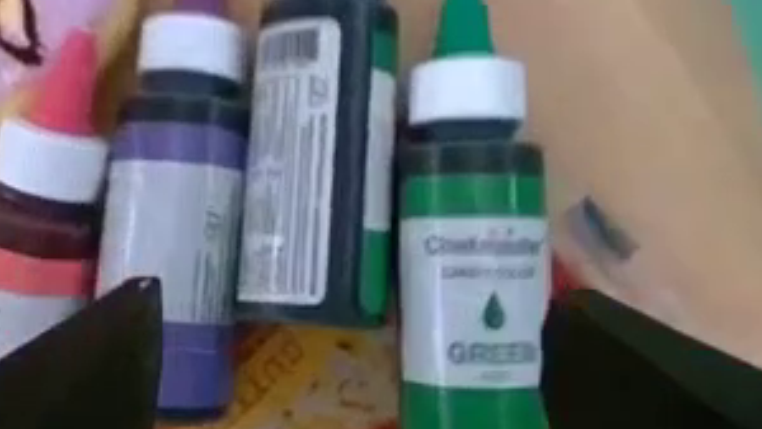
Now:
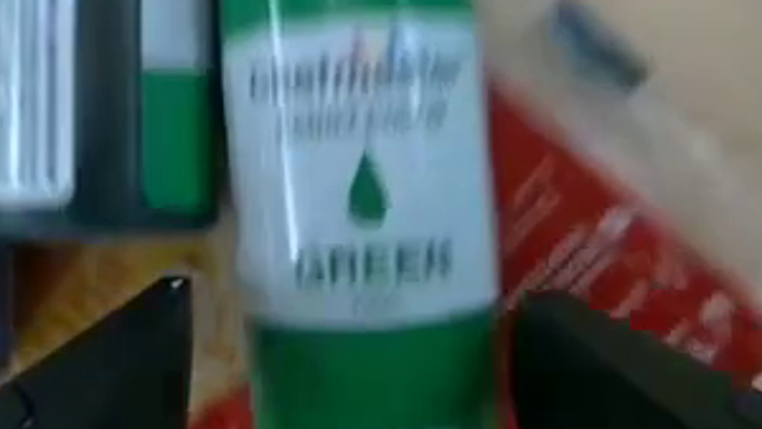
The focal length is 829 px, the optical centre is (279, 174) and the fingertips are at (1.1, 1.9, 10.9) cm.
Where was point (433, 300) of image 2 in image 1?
[527, 376]
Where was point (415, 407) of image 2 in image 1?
out of view
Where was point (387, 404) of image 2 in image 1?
out of view
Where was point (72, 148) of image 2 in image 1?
[326, 274]
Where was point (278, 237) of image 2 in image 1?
[436, 333]
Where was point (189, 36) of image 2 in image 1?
[382, 214]
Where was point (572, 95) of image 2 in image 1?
[590, 259]
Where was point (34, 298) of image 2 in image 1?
[239, 361]
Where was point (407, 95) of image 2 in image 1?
[514, 261]
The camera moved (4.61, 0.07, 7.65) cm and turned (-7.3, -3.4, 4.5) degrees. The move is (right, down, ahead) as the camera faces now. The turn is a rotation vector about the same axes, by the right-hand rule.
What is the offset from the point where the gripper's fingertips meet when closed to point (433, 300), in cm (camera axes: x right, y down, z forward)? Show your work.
In image 1: (527, 376)
Lens distortion: small
Corrected for the turn = (527, 376) rotated by (7.3, 3.4, -4.5) degrees = (587, 248)
Parallax in x = 587 - 433 = 154 px
Pixels from centre = 587 - 279 = 308 px
Depth = (focal length * move right - pixels from centre * move ahead) / parallax = (829 * 4.61 - 308 * 7.65) / 154 = (3821.69 - 2356.2) / 154 = 1465.49 / 154 = 9.5 cm
Right of the camera = (x - centre x) * depth / focal length = (433 - 279) * 9.5 / 829 = 1.8 cm
Down from the camera = (y - centre y) * depth / focal length = (300 - 174) * 9.5 / 829 = 1.4 cm
From the fingertips = (right, down, depth) - fingertips = (1.8, 1.4, 9.5) - (1.1, 1.9, 10.9) = (0.7, -0.5, -1.4) cm
Between the fingers? yes
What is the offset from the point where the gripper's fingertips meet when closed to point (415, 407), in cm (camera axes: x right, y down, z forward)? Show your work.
In image 1: out of view, so can't triangulate
Depth by eye: about 9.8 cm
Right of the camera = (x - centre x) * depth / focal length = (415 - 279) * 9.8 / 829 = 1.6 cm
Down from the camera = (y - centre y) * depth / focal length = (407 - 174) * 9.8 / 829 = 2.8 cm
From the fingertips = (right, down, depth) - fingertips = (1.6, 2.8, 9.8) - (1.1, 1.9, 10.9) = (0.5, 0.9, -1.1) cm
Between the fingers? yes
